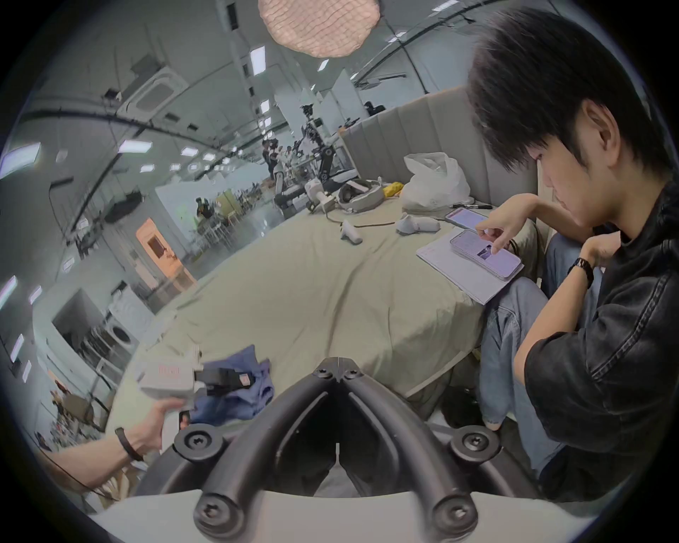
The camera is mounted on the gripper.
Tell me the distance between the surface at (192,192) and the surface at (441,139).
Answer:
Best guess: 818.0 cm.
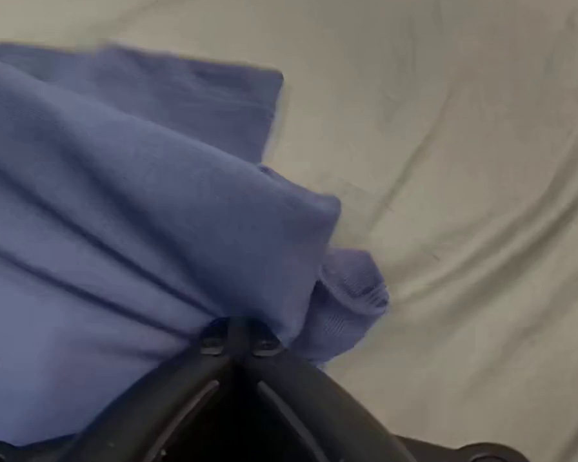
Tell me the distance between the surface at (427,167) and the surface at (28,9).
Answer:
Best guess: 23.7 cm.
